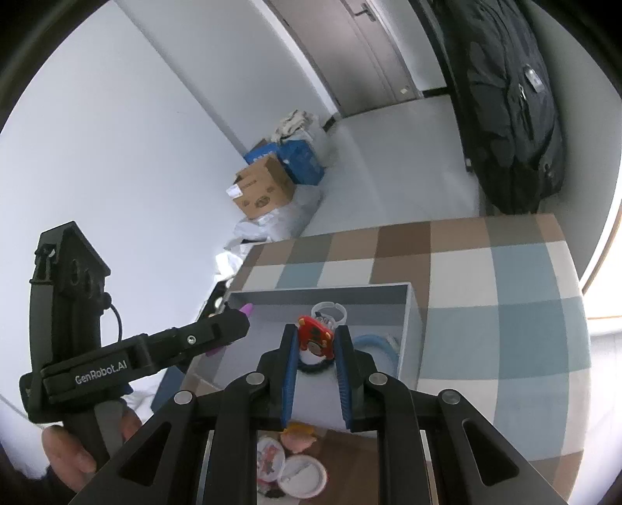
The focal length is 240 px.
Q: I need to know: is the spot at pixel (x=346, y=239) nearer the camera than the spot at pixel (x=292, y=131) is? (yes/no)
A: Yes.
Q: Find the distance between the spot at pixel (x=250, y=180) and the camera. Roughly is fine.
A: 1043 millimetres.
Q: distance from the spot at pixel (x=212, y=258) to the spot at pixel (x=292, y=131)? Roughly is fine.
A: 857 millimetres.
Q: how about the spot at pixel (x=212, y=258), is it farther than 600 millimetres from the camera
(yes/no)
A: Yes.
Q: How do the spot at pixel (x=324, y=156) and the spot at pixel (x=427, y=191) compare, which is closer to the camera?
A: The spot at pixel (x=427, y=191).
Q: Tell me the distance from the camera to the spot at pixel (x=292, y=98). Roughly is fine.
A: 1630 millimetres.
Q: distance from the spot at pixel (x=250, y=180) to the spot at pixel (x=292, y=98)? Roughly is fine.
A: 1183 millimetres.
